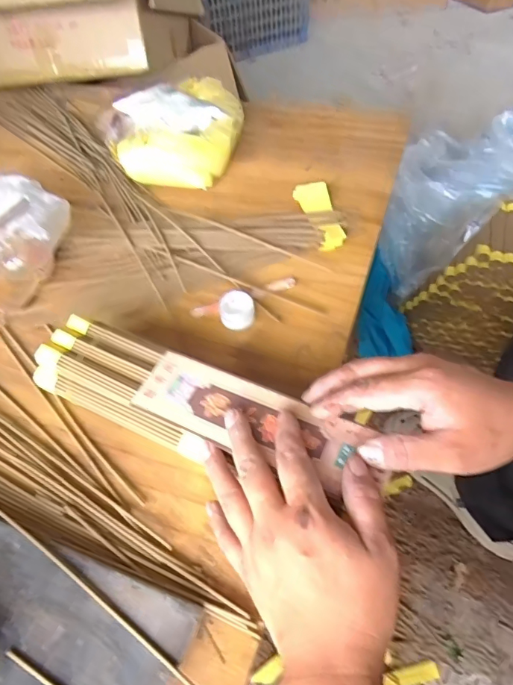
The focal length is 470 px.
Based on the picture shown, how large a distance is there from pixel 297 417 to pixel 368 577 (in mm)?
128

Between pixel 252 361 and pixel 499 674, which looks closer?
pixel 252 361

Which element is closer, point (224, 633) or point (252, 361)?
point (224, 633)

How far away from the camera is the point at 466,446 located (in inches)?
12.43

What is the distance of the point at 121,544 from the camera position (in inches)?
14.88

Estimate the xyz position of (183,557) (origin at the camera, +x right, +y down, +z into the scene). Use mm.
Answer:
(-57, 167, 369)

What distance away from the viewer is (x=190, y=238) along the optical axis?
574 mm

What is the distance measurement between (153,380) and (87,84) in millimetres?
691

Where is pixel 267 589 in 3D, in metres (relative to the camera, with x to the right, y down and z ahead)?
(0.007, 0.156, 0.299)

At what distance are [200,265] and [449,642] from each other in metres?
0.636

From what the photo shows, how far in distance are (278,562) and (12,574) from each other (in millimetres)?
210

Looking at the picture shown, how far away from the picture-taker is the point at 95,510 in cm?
39.6

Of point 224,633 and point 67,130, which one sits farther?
point 67,130

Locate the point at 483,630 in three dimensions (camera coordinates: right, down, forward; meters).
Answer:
(0.329, 0.416, 0.685)

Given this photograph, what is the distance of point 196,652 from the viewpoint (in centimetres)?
33.2

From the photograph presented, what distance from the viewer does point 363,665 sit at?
261mm

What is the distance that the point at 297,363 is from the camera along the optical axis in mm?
474

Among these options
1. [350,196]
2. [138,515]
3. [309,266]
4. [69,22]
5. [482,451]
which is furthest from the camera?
[69,22]

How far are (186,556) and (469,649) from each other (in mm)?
540

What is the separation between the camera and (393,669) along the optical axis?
26.07 inches

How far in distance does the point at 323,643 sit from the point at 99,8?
34.48 inches

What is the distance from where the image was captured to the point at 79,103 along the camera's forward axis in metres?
0.832

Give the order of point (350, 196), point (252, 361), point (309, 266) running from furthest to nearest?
point (350, 196) > point (309, 266) > point (252, 361)
